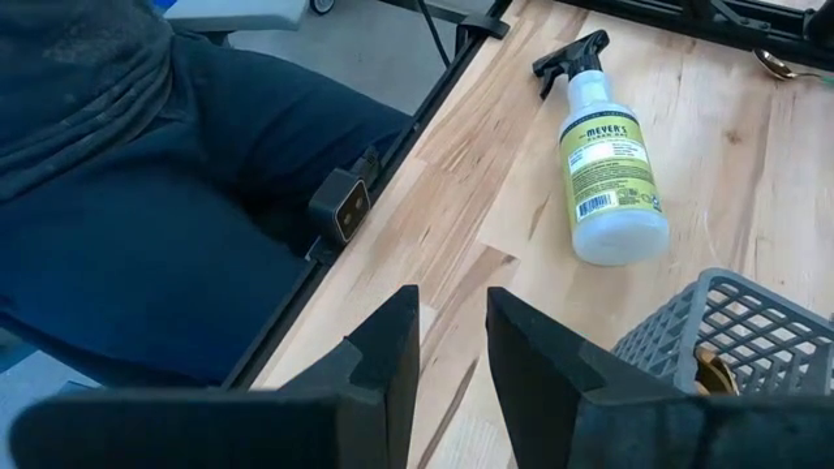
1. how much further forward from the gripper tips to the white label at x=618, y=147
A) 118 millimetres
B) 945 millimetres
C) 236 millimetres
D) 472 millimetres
C
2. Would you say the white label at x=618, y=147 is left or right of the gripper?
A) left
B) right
B
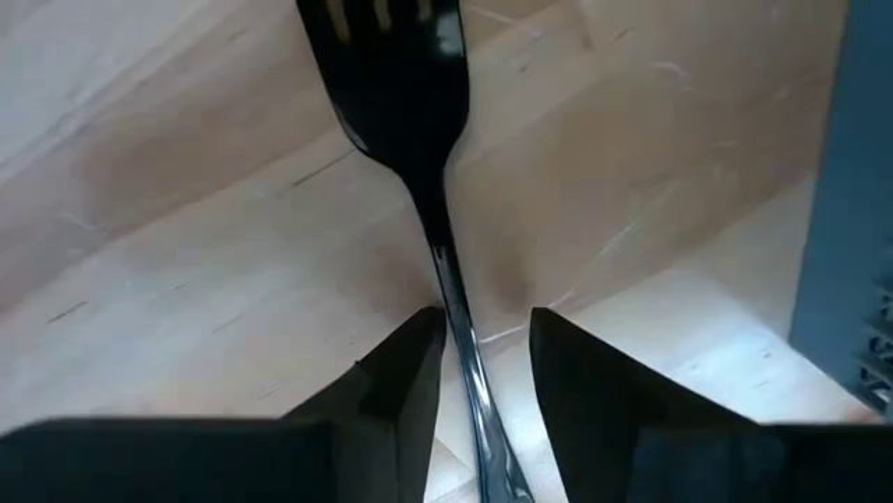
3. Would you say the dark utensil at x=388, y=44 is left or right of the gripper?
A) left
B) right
A
